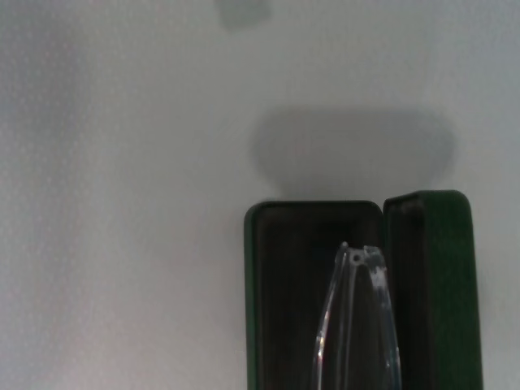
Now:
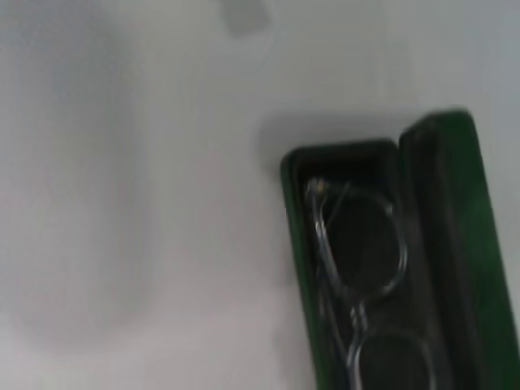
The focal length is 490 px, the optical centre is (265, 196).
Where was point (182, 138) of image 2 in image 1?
[134, 175]
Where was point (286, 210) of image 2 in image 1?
[245, 271]
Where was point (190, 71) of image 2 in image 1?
[154, 98]
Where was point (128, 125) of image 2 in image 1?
[71, 154]
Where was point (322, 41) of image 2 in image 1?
[312, 80]
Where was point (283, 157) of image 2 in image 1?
[249, 210]
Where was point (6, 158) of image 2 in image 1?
out of view
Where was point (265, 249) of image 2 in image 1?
[216, 313]
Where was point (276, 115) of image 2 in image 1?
[248, 159]
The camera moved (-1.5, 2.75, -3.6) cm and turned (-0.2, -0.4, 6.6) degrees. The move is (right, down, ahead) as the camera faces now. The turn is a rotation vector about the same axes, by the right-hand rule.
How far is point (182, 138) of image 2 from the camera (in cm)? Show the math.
In image 1: (134, 175)
Lens distortion: small
Without the rotation = (134, 175) rotated by (0.2, 0.4, -6.6) degrees = (136, 188)
Parallax in y = 188 − 138 = 50 px
Pixels from centre = 188 − 196 = -8 px
Depth = (focal length × move down − pixels from centre × move ahead) / parallax = (490 × 2.75 − (-8) × (-3.6)) / 50 = (1347.5 − 28.8) / 50 = 1318.7 / 50 = 26.4 cm
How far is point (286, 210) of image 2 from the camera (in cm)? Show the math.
In image 1: (245, 271)
Lens distortion: small
Without the rotation = (245, 271) rotated by (0.2, 0.4, -6.6) degrees = (257, 271)
Parallax in y = 271 − 210 = 61 px
Pixels from centre = 271 − 196 = 75 px
Depth = (focal length × move down − pixels from centre × move ahead) / parallax = (490 × 2.75 − 75 × (-3.6)) / 61 = (1347.5 − (-270)) / 61 = 1617.5 / 61 = 26.5 cm
